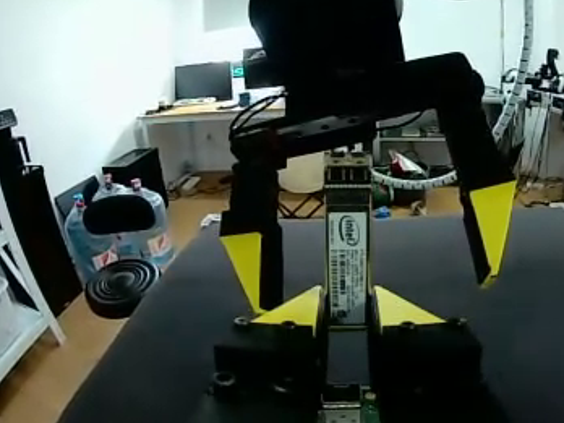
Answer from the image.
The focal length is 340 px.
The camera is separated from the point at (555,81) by one hundred thirty centimetres.
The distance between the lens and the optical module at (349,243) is eleven centimetres.
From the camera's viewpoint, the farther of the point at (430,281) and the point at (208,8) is the point at (208,8).
